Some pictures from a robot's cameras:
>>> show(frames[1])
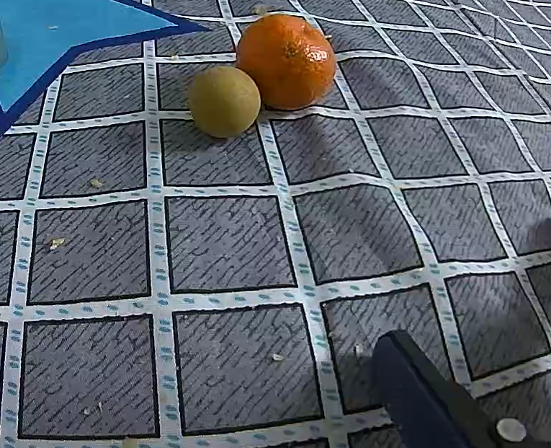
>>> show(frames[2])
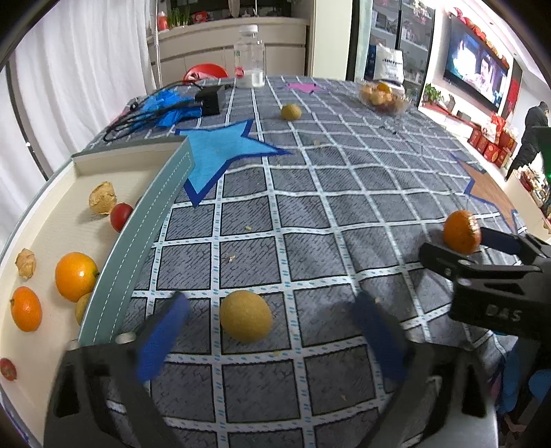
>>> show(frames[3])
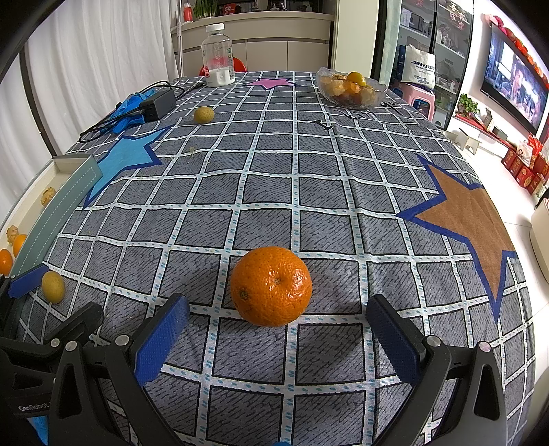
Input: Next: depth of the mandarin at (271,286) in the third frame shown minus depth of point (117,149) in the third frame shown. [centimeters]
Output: -14.4 cm.
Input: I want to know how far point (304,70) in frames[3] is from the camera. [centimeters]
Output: The depth is 116.8 cm.
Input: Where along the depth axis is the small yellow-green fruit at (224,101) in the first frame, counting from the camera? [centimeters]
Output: It's roughly 14.5 cm from the lens.
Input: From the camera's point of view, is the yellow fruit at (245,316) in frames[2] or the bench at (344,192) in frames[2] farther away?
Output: The bench is more distant.
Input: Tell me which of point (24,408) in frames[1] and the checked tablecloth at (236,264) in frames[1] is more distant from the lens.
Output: Probably the checked tablecloth at (236,264) in frames[1].
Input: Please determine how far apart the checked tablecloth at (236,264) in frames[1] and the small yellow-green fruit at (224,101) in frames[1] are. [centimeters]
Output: About 5.6 cm.
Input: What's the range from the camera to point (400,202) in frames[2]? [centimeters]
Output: I'd estimate 16.6 cm.
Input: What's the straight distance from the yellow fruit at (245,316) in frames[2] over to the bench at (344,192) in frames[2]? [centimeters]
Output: ~13.3 cm
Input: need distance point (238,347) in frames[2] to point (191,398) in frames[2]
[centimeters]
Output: The distance is about 4.0 cm.
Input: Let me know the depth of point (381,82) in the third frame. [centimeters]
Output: Depth: 105.7 cm.
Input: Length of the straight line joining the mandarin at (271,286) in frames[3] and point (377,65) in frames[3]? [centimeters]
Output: approx 161.3 cm
